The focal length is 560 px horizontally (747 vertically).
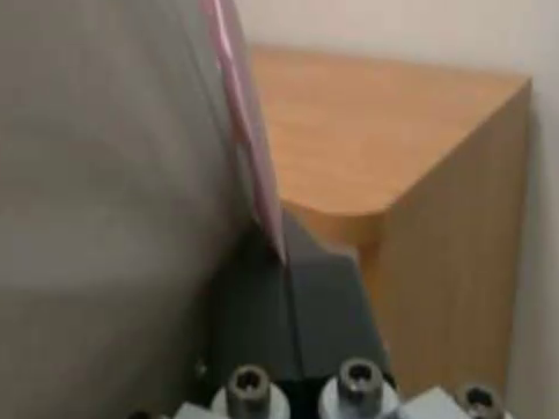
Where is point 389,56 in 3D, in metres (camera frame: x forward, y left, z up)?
(0.623, -0.117, 0.126)

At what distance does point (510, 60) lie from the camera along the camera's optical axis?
555 mm

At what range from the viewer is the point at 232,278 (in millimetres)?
133

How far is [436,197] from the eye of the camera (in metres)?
0.357

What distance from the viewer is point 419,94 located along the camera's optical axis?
478 millimetres

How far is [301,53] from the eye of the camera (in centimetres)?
61.7

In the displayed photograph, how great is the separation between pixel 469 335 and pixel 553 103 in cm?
19.0

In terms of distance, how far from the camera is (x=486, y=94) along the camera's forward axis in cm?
48.3

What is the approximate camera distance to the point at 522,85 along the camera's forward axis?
0.522m

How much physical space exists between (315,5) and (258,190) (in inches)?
21.45

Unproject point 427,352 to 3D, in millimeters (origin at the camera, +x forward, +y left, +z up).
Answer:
(395, -99, -73)

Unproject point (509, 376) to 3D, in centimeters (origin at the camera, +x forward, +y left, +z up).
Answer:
(64.1, -24.9, -13.7)

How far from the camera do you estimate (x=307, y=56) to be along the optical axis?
0.605 metres

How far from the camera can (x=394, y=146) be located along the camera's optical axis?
14.62 inches
